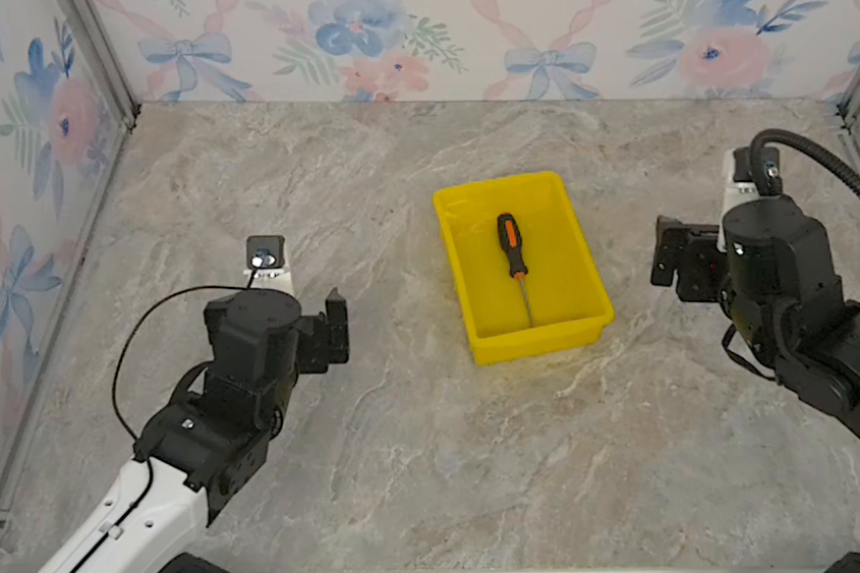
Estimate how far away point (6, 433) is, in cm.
94.5
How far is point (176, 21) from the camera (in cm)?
113.4
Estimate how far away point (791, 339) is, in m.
0.545
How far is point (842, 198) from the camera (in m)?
1.107
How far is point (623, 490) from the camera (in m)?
0.859
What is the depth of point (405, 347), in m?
0.965
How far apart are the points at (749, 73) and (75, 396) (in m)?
1.075
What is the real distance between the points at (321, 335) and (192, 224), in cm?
43.6
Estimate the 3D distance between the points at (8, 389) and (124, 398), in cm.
15.9
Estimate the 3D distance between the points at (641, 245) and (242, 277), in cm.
55.1
